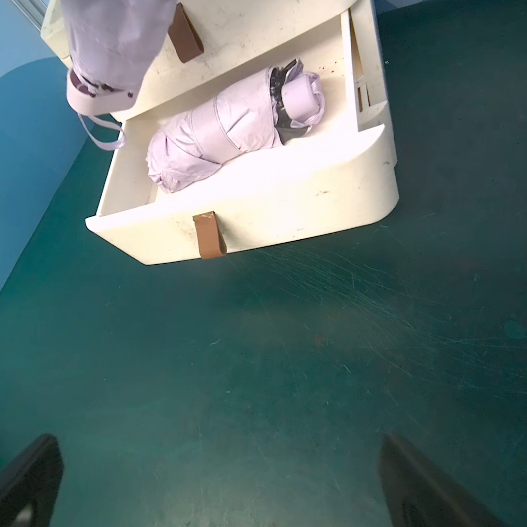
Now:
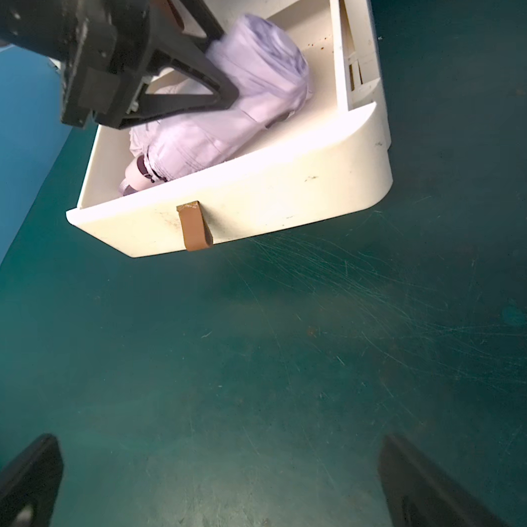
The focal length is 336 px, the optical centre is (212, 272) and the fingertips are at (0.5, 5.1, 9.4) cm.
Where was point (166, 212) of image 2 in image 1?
[183, 222]
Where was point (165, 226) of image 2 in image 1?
[181, 235]
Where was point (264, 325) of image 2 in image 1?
[273, 333]
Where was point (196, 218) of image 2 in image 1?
[212, 227]
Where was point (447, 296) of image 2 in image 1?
[451, 309]
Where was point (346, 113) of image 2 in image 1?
[356, 133]
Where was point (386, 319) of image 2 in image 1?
[392, 330]
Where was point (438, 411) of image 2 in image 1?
[442, 419]
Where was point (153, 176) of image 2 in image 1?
[170, 187]
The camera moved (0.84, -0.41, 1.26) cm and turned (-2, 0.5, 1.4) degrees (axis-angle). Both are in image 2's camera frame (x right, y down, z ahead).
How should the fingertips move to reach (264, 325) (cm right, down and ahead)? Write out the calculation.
Match in image 1: (273, 333)
Lens distortion: small
Without the rotation = (273, 333) rotated by (2, -0.5, -1.4) degrees = (271, 319)
Disparity in x = 271 - 264 = 7 px, too small to triangulate
Depth by eye: about 33.2 cm
Right of the camera: about 5.2 cm
Down from the camera: about 4.9 cm
Offset = (right, down, depth) - fingertips = (5.2, 4.9, 33.2) - (0.5, 5.1, 9.4) = (4.7, -0.2, 23.8) cm
Between the fingers? no
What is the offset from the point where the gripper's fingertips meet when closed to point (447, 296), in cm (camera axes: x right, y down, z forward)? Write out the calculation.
Match in image 1: (451, 309)
Lens distortion: small
Without the rotation = (451, 309) rotated by (2, -0.5, -1.4) degrees = (447, 291)
Disparity in y = 291 - 296 = -5 px, too small to triangulate
Depth by eye: about 26.2 cm
Right of the camera = (x - centre x) * depth / focal length = (447 - 212) * 26.2 / 336 = 18.3 cm
Down from the camera = (y - centre y) * depth / focal length = (296 - 272) * 26.2 / 336 = 1.9 cm
Offset = (right, down, depth) - fingertips = (18.3, 1.9, 26.2) - (0.5, 5.1, 9.4) = (17.8, -3.2, 16.8) cm
Between the fingers? no
